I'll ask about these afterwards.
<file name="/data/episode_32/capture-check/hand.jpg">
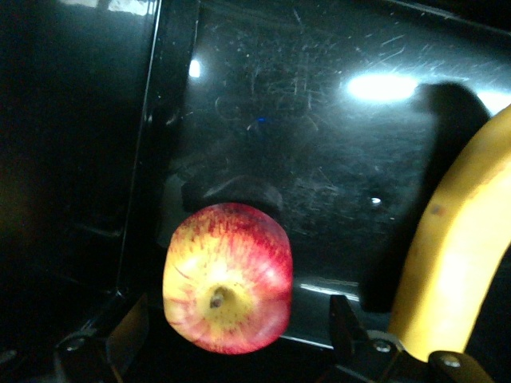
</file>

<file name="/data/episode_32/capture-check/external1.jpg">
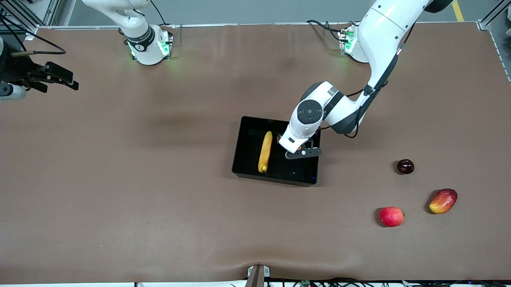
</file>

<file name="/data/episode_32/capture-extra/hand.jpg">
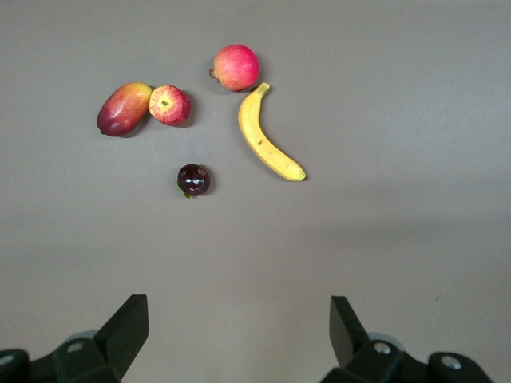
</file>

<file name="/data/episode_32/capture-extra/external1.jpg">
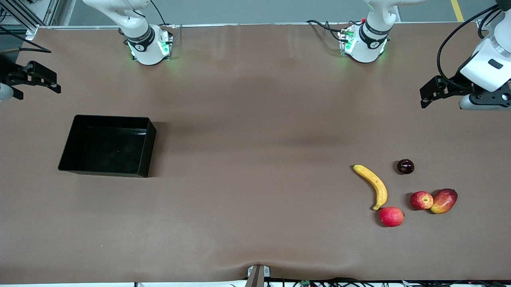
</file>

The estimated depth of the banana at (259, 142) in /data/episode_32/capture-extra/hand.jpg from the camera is 55.8 cm.
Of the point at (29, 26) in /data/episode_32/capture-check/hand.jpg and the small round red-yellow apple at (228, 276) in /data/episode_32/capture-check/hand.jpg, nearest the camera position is the point at (29, 26) in /data/episode_32/capture-check/hand.jpg.
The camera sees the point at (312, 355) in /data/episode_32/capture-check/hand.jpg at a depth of 21.3 cm.
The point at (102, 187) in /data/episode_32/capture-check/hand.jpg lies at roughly 16.4 cm from the camera.
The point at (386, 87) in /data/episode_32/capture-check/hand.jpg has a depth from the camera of 17.3 cm.
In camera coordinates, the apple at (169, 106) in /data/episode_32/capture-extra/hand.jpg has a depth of 53.3 cm.
